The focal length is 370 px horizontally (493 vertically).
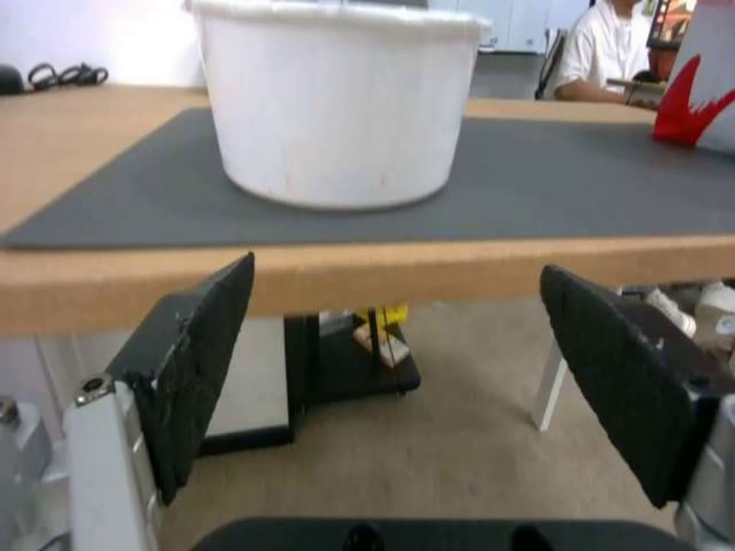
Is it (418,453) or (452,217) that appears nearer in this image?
(452,217)

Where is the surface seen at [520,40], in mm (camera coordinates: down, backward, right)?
(-1413, -2931, 1221)

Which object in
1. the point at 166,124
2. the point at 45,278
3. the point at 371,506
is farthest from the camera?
the point at 371,506

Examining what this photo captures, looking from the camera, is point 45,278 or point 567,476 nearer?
point 45,278

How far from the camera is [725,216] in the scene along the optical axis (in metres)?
0.32

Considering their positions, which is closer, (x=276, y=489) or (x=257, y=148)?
(x=257, y=148)

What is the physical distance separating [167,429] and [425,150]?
0.732ft

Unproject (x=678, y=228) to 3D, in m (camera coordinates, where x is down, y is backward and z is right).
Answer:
(-0.030, -0.294, 0.250)

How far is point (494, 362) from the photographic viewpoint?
1449 mm

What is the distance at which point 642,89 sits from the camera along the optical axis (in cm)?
154.6

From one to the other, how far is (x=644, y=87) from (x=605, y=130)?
126.5 centimetres

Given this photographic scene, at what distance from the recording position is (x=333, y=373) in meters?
1.25

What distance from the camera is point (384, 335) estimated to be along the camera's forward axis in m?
1.35

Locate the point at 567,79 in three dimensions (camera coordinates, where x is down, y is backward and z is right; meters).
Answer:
(-0.800, -1.976, 1.078)

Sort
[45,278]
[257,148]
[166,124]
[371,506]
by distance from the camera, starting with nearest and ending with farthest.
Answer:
1. [45,278]
2. [257,148]
3. [166,124]
4. [371,506]

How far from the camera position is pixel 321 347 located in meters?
1.35

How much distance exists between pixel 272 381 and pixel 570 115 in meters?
0.86

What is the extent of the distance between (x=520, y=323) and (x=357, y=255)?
5.283 feet

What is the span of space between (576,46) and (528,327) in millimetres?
1213

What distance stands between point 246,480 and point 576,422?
1058 mm

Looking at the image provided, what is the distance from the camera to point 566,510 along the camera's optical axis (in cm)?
100.8

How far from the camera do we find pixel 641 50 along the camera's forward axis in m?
1.98

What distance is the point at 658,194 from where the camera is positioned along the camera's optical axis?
354 millimetres
